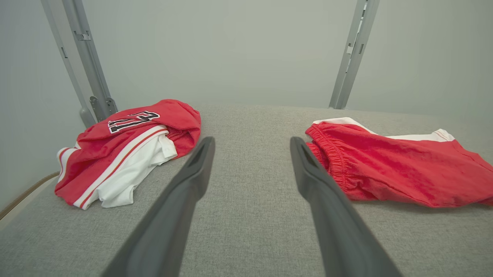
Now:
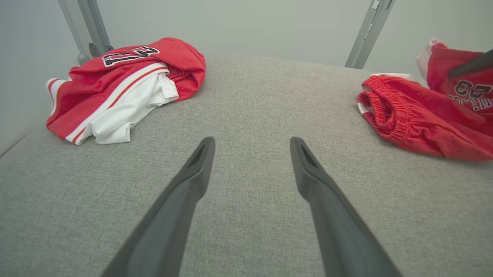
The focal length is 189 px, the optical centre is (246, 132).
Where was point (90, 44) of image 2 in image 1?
[91, 98]
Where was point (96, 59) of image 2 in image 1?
[102, 125]
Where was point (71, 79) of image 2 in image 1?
[79, 147]
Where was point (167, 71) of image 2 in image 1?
[166, 132]
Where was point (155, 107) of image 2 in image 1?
[156, 166]
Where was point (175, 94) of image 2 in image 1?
[173, 153]
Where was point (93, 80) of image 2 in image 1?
[99, 146]
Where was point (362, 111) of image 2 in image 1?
hidden
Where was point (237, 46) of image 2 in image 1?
[229, 92]
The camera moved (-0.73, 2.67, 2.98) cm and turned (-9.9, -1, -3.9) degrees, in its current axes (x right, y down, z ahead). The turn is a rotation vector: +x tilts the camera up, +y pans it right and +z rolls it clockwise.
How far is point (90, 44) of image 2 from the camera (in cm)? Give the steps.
Match in image 1: (91, 98)
Lens distortion: too large to triangulate
Estimated depth ≈ 68.9 cm
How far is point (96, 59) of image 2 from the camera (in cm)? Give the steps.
Match in image 1: (102, 125)
Lens distortion: too large to triangulate
Estimated depth ≈ 24.7 cm
